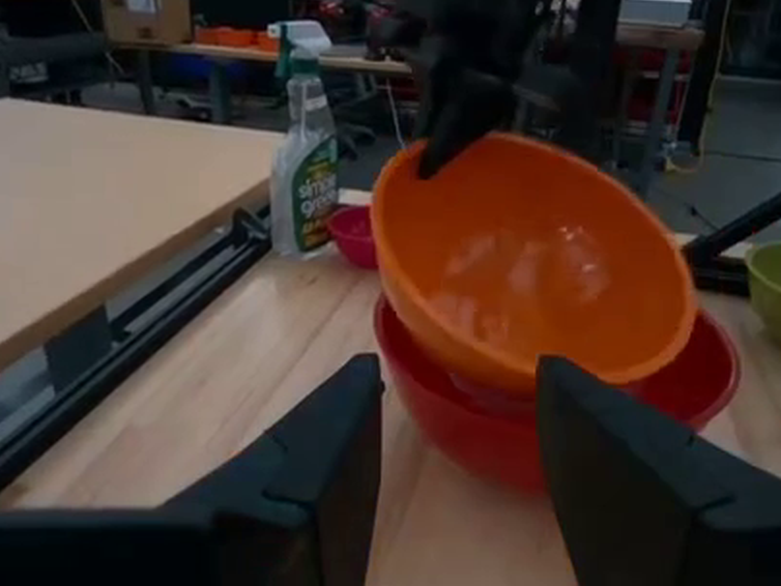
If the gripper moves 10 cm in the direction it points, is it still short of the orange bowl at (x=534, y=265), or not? Yes
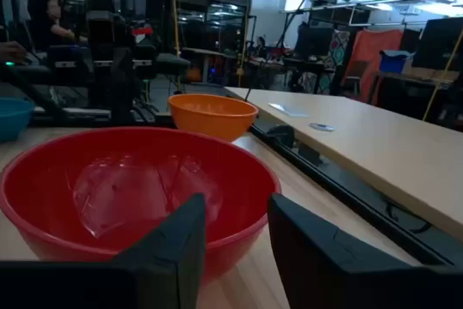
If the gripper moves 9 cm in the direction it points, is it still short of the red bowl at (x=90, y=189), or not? Yes
